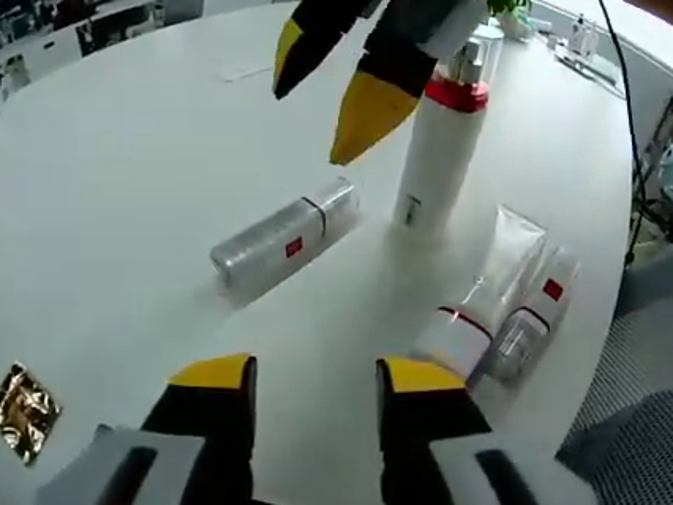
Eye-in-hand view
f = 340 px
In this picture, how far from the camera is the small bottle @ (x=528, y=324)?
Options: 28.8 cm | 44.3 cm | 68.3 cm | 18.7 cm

18.7 cm

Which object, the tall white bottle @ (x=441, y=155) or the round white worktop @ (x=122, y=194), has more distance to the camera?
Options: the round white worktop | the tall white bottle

the round white worktop

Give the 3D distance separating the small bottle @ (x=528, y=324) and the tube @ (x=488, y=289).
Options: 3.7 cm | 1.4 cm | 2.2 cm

3.7 cm

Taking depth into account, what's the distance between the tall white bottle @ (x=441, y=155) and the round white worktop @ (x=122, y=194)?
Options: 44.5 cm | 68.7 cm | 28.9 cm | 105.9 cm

28.9 cm

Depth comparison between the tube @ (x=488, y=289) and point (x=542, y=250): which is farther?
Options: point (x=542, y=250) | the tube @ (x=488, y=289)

point (x=542, y=250)

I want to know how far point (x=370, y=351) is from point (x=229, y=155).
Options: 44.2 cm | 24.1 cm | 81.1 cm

24.1 cm

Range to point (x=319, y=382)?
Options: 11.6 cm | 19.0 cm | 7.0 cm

19.0 cm

